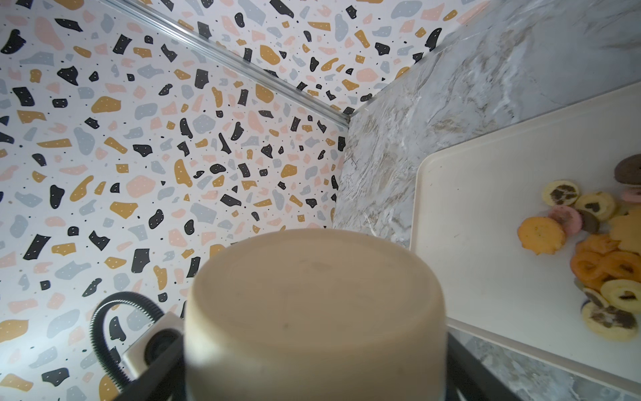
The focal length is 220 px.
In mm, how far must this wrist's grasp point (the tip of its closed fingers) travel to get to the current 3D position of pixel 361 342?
49

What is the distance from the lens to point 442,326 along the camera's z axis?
0.062 meters

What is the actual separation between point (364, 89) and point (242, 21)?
382 millimetres

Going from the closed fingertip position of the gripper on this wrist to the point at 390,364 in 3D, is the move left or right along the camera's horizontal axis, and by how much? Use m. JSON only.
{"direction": "right", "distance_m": 0.016}

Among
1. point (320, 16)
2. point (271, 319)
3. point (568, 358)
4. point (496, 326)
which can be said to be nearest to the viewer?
point (271, 319)

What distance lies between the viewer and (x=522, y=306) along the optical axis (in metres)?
0.262

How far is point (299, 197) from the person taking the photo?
767 millimetres

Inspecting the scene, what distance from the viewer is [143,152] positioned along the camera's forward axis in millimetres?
594

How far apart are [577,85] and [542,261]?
0.676 ft

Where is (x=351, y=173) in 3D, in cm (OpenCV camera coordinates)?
(11.0, -7.5, 70.0)

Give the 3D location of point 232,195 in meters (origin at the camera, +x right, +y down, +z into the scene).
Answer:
(-0.250, -0.010, 0.677)

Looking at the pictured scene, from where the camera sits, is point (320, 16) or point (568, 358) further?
point (320, 16)

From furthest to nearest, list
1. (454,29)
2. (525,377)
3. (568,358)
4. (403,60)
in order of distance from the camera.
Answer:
1. (403,60)
2. (454,29)
3. (525,377)
4. (568,358)

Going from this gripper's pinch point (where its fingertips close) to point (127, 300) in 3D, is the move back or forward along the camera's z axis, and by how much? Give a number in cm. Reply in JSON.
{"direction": "forward", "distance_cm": 4.8}

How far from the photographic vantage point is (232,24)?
1.959 feet

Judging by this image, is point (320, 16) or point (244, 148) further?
point (244, 148)

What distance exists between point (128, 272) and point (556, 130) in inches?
33.31

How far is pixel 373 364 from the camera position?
1.96 inches

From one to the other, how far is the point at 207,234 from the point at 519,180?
680mm

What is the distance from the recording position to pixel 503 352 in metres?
0.269

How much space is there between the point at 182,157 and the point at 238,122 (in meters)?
0.189

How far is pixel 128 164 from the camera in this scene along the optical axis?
0.578 metres

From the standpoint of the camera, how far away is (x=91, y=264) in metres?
0.526

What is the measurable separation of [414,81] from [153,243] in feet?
2.496

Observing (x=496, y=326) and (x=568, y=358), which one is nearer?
(x=568, y=358)

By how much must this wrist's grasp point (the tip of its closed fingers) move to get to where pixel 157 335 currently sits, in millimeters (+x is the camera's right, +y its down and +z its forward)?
(-102, 31, 49)

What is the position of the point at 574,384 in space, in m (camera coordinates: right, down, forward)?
(0.251, 0.167, 0.217)
